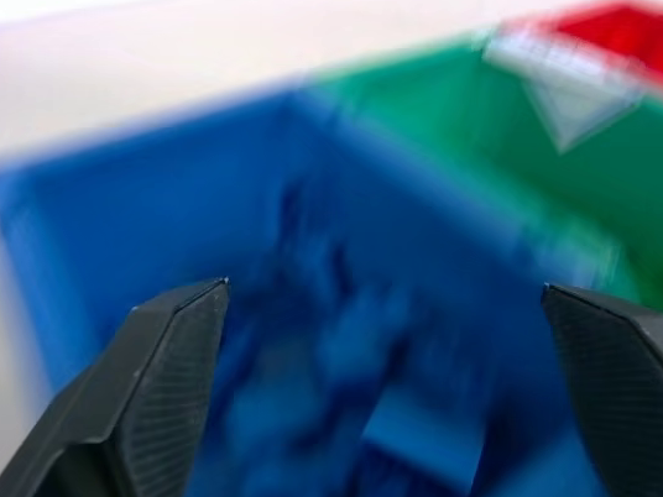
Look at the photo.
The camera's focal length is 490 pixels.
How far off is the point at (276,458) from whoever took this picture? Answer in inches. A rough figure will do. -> Depth: 6in.
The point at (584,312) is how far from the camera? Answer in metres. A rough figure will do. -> Close to 0.08m.
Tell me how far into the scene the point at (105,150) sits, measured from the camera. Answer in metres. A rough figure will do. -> 0.16m, roughly.
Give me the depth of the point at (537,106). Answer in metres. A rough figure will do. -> The depth is 0.26m.
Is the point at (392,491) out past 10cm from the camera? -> yep
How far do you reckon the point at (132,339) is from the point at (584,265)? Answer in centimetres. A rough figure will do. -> Just about 11cm.
